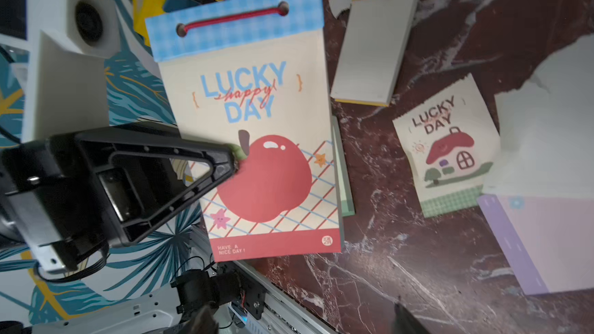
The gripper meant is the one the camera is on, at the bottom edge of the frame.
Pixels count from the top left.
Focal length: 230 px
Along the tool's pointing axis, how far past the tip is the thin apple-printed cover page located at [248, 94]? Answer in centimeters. 8.6 centimeters
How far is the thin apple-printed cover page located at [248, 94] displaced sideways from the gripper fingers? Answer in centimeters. left 3.3 centimeters
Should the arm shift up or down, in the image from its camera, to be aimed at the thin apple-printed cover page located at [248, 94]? up
